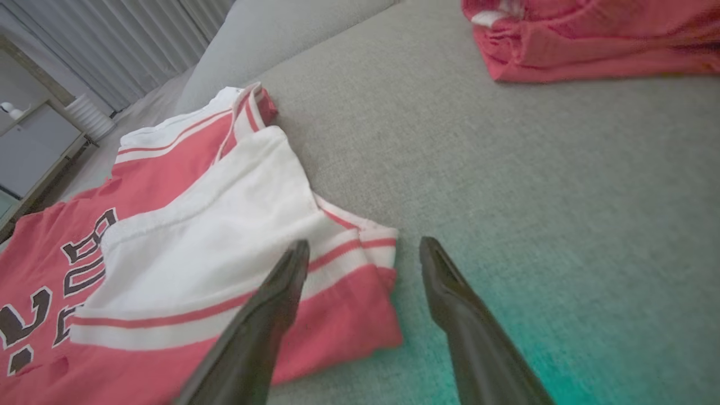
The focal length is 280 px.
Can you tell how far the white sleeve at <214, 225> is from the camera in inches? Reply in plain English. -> That's 5.9 inches.
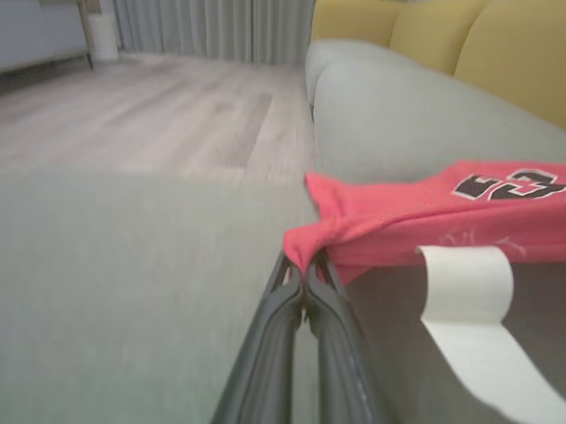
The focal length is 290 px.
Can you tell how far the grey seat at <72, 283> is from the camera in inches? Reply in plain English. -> That's 6.4 inches.
